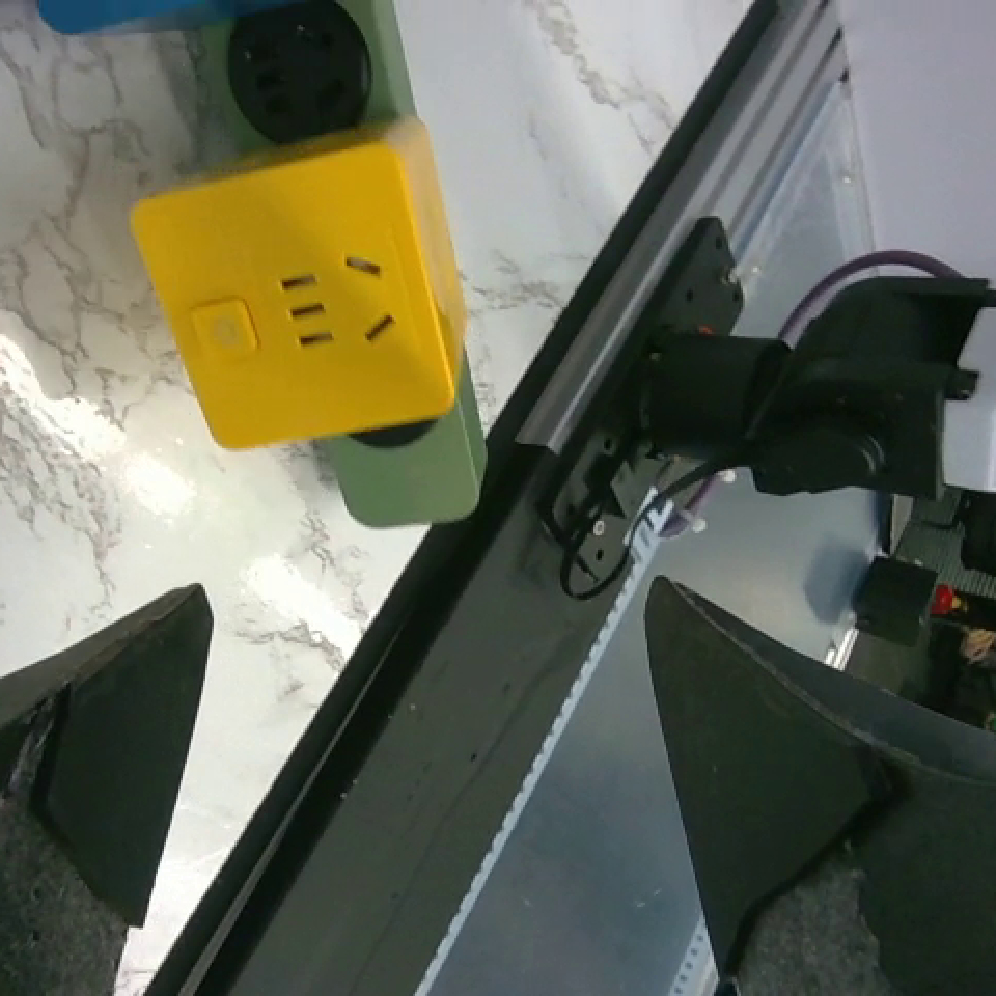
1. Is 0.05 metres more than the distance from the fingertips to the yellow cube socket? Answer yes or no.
no
